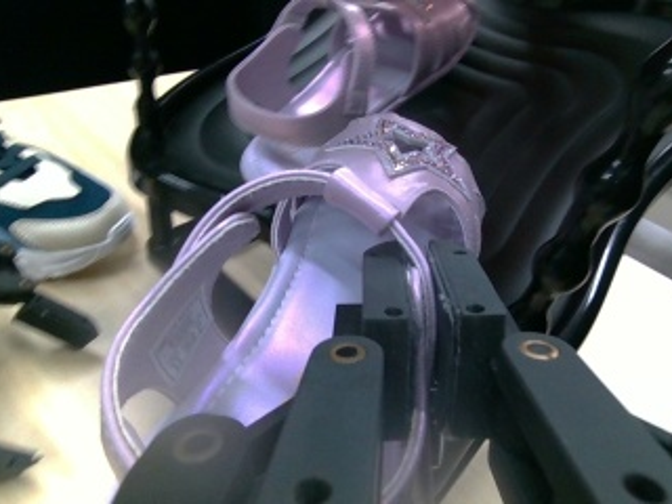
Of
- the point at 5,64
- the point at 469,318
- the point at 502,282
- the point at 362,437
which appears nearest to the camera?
the point at 362,437

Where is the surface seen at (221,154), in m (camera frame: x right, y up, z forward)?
(-0.068, 0.058, 0.279)

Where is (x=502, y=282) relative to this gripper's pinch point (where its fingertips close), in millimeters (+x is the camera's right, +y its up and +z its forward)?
(60, -8, 95)

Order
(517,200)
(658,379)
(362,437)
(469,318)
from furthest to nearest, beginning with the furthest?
(658,379) → (517,200) → (469,318) → (362,437)

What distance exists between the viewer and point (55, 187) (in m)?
0.33

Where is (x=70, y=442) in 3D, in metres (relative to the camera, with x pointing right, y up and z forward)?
(-0.138, -0.100, 0.249)

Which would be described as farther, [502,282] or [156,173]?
[156,173]

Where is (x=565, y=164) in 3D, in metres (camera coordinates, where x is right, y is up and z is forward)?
(0.124, 0.047, 0.235)

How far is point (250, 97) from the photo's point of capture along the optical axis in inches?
9.41

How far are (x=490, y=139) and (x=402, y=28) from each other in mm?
84

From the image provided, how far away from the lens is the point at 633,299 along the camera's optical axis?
1.287 feet

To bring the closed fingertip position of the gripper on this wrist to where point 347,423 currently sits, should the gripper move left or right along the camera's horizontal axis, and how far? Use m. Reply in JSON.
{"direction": "left", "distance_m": 0.017}

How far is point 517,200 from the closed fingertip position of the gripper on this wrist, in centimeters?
14.4

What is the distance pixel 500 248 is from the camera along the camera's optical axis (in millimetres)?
216

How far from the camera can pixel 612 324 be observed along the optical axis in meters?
0.37

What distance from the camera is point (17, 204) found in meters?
0.31

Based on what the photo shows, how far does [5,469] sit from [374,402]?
0.24m

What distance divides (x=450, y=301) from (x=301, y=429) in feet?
0.12

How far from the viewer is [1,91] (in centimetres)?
92.4

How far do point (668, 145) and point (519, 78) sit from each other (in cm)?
9.2

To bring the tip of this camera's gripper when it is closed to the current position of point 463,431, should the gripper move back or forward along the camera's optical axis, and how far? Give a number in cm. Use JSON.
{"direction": "back", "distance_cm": 3.3}

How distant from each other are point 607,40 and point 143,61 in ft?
0.90

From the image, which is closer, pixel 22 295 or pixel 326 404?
pixel 326 404

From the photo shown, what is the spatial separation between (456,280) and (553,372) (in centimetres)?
2.8

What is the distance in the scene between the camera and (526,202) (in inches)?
8.97

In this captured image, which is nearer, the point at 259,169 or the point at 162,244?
the point at 259,169

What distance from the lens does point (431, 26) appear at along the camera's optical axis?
24.5 centimetres
